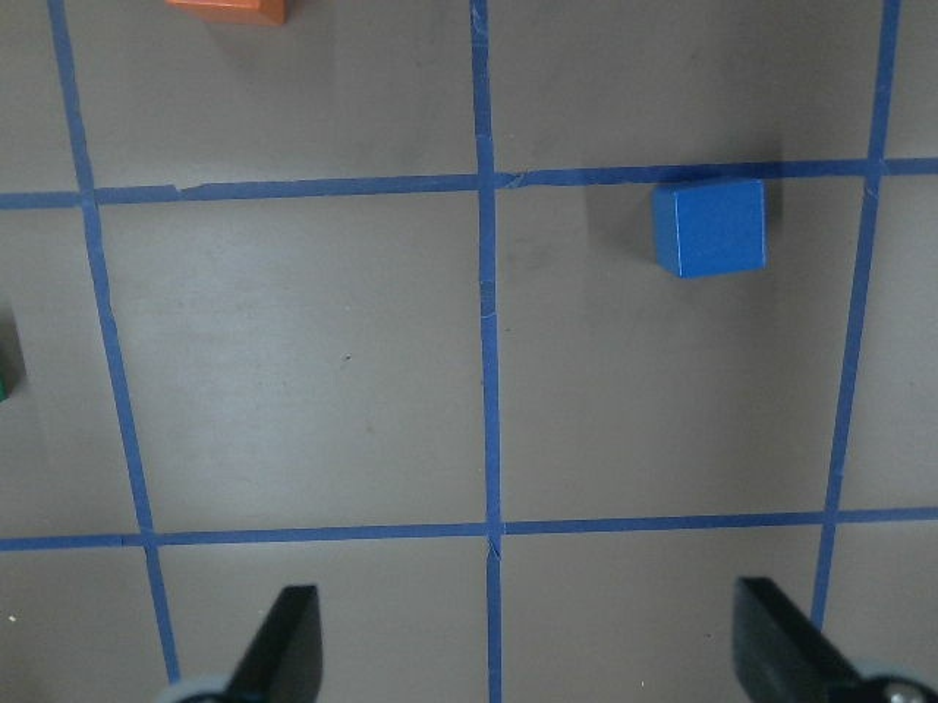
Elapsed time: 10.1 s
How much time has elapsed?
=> 10.1 s have elapsed.
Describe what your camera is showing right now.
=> A blue block sits on a grey surface marked into a grid with blue lines, with parts of an orange block and a green object at the edges and two dark gripper fingers at the bottom.
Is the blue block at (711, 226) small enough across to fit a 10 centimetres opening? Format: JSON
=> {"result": true}
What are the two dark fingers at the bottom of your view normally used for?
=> Gripping and holding objects
